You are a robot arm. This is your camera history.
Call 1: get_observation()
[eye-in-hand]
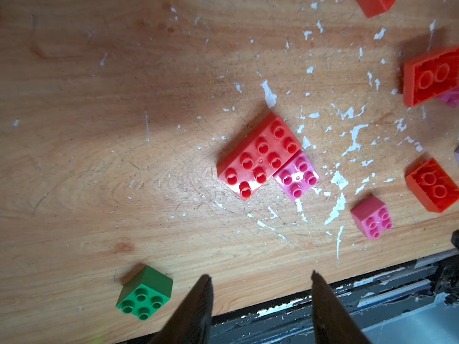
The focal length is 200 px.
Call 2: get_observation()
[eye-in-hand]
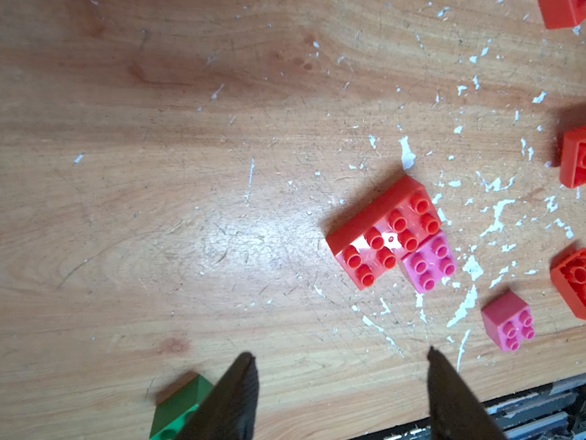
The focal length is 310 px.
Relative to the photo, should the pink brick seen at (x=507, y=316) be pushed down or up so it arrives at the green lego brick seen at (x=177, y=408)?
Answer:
down
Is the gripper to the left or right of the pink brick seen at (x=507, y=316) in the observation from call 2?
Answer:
left
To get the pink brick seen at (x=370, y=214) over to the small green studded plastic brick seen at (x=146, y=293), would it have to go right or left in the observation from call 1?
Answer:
left
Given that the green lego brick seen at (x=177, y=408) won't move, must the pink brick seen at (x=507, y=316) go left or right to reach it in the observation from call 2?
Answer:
left
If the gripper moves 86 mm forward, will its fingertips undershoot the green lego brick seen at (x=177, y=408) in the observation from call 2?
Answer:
no
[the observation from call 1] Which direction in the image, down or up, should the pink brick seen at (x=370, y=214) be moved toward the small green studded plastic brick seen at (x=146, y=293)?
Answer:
down
